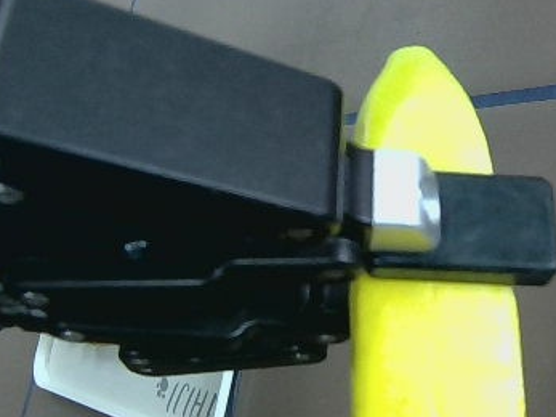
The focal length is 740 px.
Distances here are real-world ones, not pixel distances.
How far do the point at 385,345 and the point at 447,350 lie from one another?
0.012m

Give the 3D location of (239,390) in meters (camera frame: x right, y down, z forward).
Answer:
(-0.031, 0.150, 0.621)

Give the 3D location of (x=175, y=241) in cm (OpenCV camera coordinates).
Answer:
(-1.9, 0.6, 13.9)

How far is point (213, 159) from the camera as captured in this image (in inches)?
4.88

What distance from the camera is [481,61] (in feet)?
1.675

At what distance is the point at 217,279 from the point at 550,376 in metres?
0.315

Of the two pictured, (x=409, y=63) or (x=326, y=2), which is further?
(x=326, y=2)

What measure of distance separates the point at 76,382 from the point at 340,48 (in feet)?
1.531

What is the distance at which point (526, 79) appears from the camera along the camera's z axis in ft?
1.562

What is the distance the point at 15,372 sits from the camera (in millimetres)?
972

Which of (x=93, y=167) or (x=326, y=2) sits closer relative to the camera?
(x=93, y=167)

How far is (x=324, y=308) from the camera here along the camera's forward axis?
0.163 m

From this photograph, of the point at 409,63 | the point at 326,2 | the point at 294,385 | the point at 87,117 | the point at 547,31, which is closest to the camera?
the point at 87,117

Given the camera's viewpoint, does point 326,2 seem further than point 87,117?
Yes

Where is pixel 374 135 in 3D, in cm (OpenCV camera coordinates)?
(2.0, -1.5, 15.0)

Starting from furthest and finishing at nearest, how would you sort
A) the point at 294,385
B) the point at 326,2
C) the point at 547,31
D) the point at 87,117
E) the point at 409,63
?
the point at 326,2
the point at 294,385
the point at 547,31
the point at 409,63
the point at 87,117

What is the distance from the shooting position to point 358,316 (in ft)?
0.460

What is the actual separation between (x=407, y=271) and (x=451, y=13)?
1.489ft

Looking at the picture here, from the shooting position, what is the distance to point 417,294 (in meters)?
0.138

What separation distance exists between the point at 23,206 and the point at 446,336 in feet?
0.256

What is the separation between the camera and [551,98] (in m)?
0.456

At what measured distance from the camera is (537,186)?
5.57 inches
